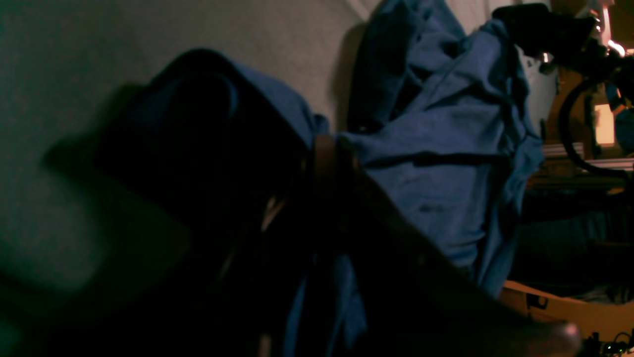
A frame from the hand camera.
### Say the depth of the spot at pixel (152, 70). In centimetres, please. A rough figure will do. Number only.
9

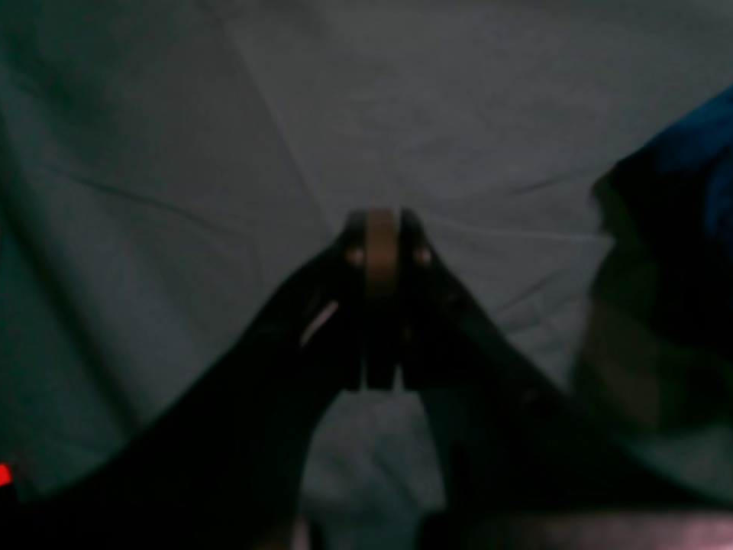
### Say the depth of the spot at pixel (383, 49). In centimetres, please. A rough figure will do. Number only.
23

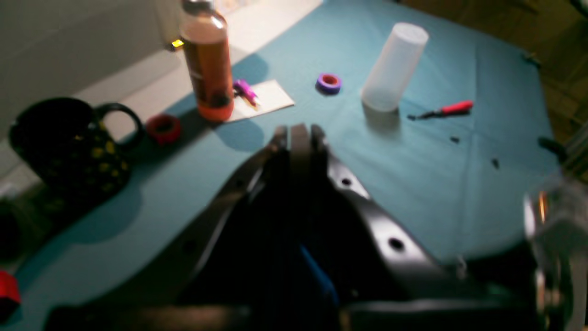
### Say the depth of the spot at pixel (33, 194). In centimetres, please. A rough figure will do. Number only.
29

